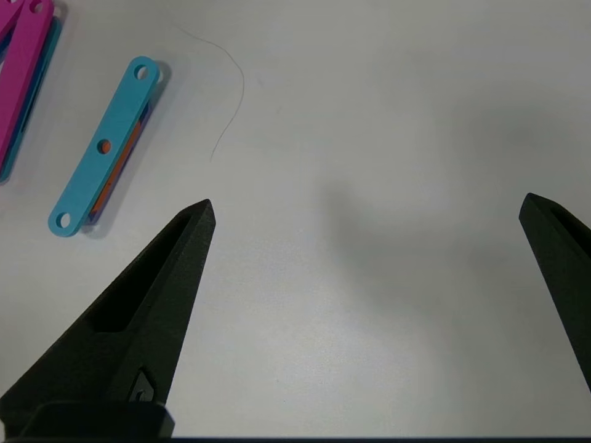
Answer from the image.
Q1. Along its longest axis, how long is the slanted blue strip at column 135, row 90? Use metres.
A1. 0.118 m end to end.

Q2. So how far is the slanted blue strip at column 135, row 90 from the pink strip at column 34, row 22? Use metres.
A2. It comes to 0.088 m.

Q3. The slanted blue strip at column 135, row 90 is how far from the camera? Use metres.
A3. It's about 0.238 m away.

